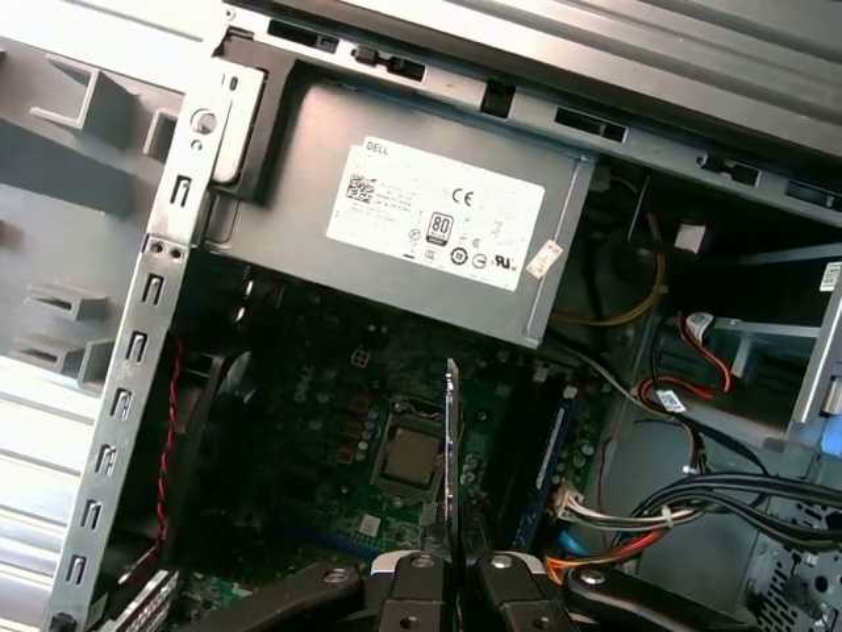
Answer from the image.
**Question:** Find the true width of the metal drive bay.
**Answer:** 1.7 inches.

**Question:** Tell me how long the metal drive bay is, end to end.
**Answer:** 3.1 inches.

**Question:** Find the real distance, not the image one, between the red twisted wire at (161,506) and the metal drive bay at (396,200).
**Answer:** 6.0 inches.

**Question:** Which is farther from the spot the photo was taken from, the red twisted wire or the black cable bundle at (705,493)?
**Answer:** The black cable bundle.

